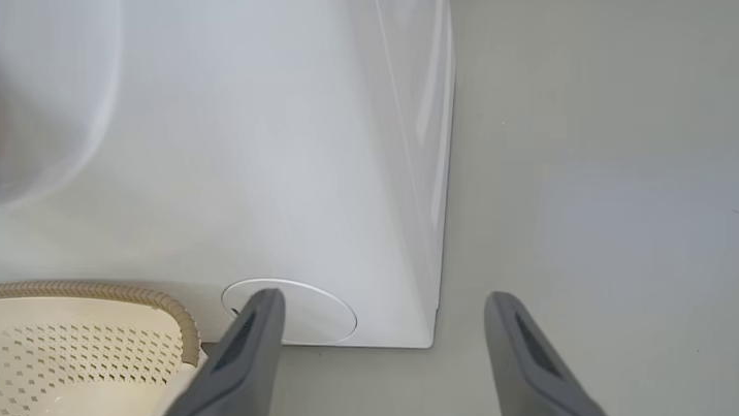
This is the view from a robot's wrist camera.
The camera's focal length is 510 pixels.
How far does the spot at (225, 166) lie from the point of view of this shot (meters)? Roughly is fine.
0.26 m
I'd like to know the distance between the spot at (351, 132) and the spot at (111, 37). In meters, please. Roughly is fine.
0.11 m
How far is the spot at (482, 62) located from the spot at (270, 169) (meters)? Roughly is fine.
0.47 m
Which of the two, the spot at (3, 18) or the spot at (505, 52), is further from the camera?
the spot at (505, 52)
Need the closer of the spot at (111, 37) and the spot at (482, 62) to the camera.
the spot at (111, 37)
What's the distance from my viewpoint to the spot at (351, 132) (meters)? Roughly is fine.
0.23 m
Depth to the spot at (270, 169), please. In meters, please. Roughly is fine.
0.26 m
